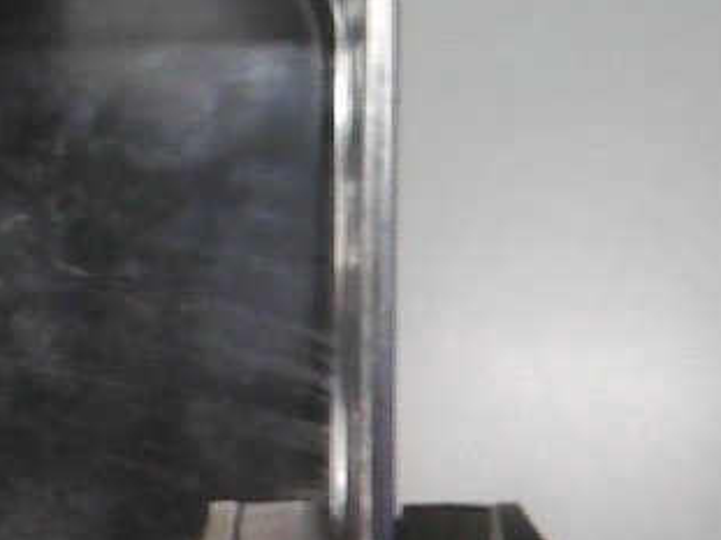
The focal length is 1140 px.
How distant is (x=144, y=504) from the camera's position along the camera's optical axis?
0.168 metres

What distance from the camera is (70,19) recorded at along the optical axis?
176 mm

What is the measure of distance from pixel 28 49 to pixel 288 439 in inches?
2.83

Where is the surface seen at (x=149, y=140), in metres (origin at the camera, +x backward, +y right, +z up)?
(-0.172, -0.032, 0.020)

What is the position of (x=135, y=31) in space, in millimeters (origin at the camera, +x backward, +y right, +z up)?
(-174, -34, 36)

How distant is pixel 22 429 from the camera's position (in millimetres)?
172

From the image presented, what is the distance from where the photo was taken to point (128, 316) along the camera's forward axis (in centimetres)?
17.2

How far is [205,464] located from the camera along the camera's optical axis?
167 millimetres

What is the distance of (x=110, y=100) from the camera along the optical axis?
17.4 centimetres

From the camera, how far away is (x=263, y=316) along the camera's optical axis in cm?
16.8

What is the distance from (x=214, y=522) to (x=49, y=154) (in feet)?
0.267

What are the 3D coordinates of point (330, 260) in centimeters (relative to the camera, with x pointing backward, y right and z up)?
(-16.8, -0.4, 0.1)

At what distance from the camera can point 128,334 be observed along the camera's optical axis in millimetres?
171

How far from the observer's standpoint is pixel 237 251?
169 millimetres

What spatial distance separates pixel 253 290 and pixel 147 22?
4.4 centimetres

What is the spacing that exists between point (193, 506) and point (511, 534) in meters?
0.071

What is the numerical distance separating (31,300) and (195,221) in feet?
0.094
